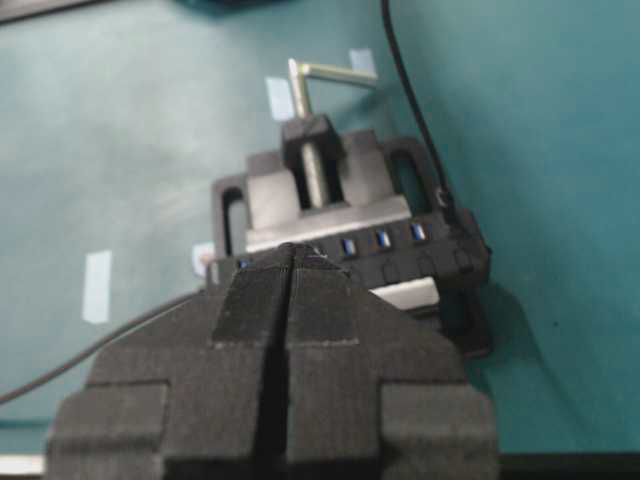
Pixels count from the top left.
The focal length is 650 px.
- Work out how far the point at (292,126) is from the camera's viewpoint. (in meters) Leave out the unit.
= 0.458
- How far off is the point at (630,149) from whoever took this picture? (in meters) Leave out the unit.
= 0.461
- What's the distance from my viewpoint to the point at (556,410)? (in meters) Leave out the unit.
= 0.360
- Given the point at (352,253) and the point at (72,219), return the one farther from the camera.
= point at (72,219)
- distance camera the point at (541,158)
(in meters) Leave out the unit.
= 0.468
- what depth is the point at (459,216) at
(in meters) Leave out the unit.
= 0.380
